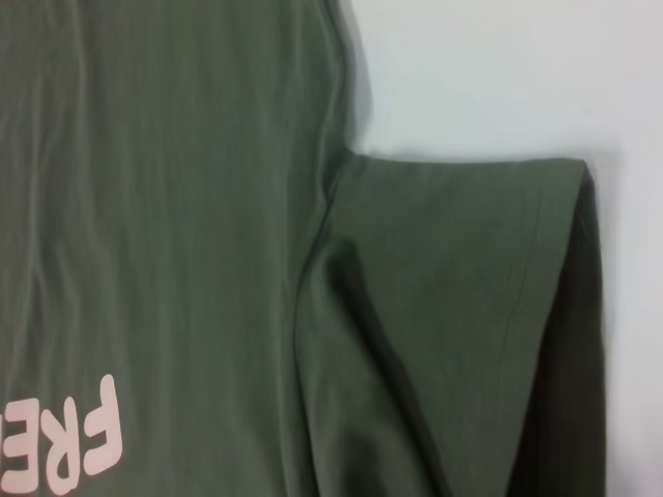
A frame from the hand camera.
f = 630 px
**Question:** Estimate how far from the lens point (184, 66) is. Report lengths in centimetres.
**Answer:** Estimated at 33.6 centimetres.

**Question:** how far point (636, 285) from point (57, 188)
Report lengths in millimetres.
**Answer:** Around 338 millimetres.

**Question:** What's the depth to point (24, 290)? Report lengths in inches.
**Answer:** Point (24, 290) sits about 15.7 inches away.

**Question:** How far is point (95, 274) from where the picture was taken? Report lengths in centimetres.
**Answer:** Somewhere near 35.3 centimetres.

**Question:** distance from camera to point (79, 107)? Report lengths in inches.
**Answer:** It's roughly 15.6 inches from the lens.

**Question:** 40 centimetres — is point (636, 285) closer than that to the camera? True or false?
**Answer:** True.

